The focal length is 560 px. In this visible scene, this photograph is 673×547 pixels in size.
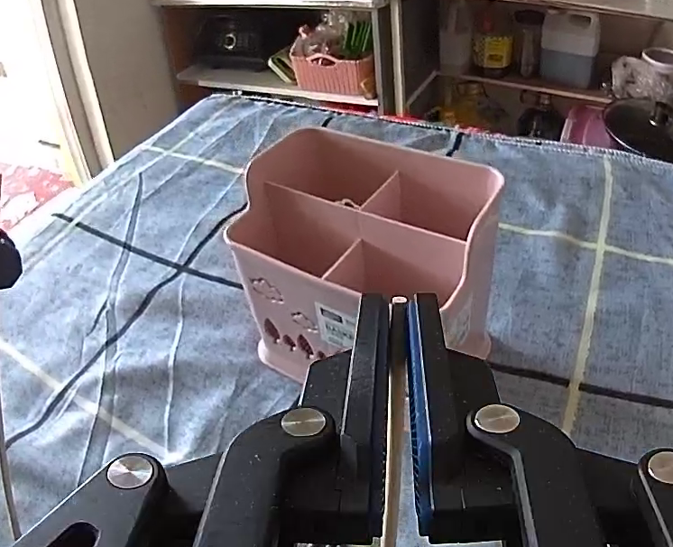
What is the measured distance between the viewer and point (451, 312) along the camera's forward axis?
274 mm

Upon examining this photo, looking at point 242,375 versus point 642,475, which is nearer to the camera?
point 642,475

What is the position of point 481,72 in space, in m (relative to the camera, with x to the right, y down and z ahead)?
(0.408, -0.562, 1.460)

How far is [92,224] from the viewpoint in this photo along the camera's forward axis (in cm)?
53.5

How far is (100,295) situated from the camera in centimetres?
45.5

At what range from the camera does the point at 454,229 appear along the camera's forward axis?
33.0 centimetres

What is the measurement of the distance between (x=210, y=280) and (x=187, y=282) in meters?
0.020

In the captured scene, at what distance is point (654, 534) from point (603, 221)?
456 mm

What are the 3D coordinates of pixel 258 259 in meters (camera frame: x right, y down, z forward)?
(-0.044, -0.007, 0.315)

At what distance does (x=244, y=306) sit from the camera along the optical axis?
43.0cm

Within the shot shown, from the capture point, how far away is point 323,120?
63.8cm

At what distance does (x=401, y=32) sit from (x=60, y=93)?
0.953 metres

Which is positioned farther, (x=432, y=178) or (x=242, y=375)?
(x=242, y=375)

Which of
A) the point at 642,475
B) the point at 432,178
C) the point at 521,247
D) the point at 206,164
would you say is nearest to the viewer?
the point at 642,475

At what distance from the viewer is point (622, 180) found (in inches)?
19.49

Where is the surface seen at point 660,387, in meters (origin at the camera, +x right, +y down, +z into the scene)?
(0.212, 0.085, 0.322)

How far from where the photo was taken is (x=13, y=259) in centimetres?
18.7

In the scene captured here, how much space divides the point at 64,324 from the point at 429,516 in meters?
0.433

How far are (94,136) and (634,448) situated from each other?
1.579 metres

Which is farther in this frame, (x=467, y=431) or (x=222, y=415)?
(x=222, y=415)

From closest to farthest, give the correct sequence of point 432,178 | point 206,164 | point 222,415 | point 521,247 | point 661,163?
point 432,178 → point 222,415 → point 521,247 → point 661,163 → point 206,164

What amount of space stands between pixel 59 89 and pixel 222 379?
133.3 centimetres

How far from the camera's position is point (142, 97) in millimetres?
1514
